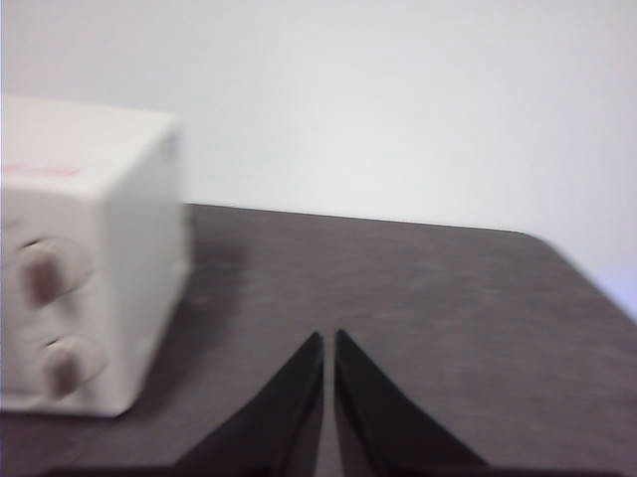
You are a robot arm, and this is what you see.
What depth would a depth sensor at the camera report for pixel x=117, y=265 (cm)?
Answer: Looks like 28.3 cm.
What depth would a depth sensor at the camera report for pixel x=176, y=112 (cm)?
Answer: Looks like 67.8 cm.
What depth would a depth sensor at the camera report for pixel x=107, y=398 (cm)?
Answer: Looks like 32.0 cm.
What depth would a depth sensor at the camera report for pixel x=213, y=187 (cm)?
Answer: Looks like 73.7 cm.
